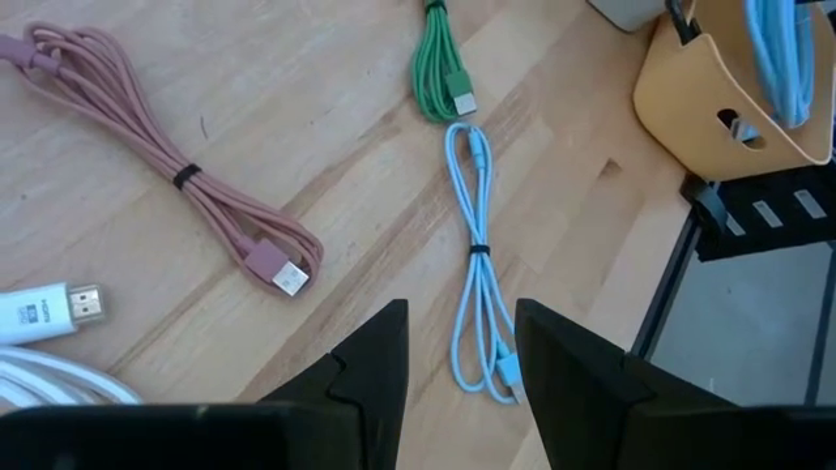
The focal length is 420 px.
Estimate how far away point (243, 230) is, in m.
0.20
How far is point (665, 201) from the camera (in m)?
0.35
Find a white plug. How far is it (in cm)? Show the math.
Location: (52, 307)
Endpoints: (45, 286), (53, 335)
Apparent size = √((53 − 45)² + (335 − 286)²) = 50 px
True size ≈ 1.9 cm
Depth = focal length × true size / apparent size = 420 × 1.9 / 50 = 16.0 cm
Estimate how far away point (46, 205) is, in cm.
17.5
